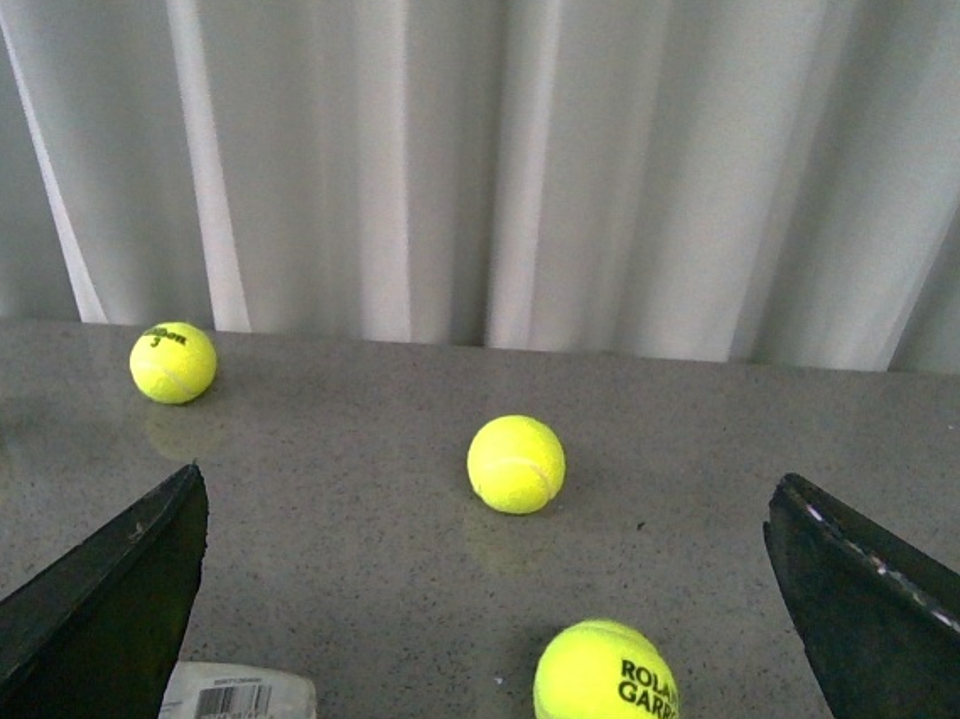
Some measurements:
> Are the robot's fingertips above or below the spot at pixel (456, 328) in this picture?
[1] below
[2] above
1
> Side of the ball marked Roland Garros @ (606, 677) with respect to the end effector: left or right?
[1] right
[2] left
1
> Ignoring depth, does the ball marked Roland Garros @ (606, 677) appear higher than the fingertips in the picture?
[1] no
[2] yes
1
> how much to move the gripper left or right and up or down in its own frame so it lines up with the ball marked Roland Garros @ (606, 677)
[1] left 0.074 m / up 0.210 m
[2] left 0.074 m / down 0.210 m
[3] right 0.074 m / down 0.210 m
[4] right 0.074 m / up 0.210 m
3
